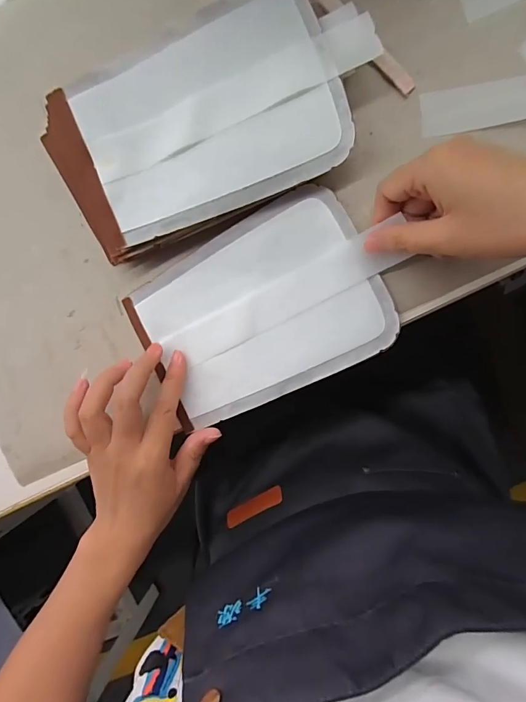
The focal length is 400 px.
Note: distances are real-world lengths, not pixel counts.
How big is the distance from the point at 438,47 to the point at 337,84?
8.2cm

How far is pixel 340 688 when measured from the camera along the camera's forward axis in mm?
196

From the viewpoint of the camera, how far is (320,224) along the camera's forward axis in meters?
0.293

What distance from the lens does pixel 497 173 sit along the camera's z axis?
208 mm

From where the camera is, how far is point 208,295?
1.029 ft

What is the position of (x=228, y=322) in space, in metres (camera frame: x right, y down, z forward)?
(-0.028, -0.023, 0.311)

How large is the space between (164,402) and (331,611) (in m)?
0.174

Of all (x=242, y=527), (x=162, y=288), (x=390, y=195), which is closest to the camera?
(x=390, y=195)

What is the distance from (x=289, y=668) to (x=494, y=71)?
0.389 metres

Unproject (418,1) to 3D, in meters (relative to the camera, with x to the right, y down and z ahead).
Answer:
(0.108, -0.244, 0.273)

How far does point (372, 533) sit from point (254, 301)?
18.4 cm

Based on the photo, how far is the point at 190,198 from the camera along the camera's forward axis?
284 millimetres

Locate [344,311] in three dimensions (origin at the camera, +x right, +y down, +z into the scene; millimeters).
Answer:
(61, -30, 298)

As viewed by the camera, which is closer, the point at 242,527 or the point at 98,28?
the point at 98,28

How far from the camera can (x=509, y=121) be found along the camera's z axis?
0.891ft

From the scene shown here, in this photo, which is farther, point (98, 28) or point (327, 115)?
point (98, 28)

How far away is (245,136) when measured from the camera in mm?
275

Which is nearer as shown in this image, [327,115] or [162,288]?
[327,115]

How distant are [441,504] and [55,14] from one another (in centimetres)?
48.4

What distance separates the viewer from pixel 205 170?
28.0 cm

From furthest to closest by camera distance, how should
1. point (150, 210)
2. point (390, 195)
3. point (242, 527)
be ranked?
point (242, 527) → point (150, 210) → point (390, 195)

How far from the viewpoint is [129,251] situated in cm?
29.4
